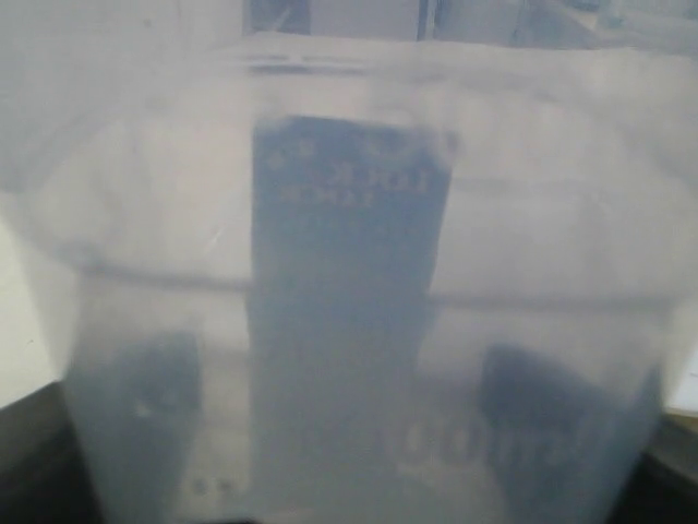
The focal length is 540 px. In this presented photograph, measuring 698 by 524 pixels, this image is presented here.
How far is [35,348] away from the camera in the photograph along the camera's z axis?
216 millimetres

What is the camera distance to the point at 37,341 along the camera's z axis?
8.66 inches

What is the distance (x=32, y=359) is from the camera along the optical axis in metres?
0.21
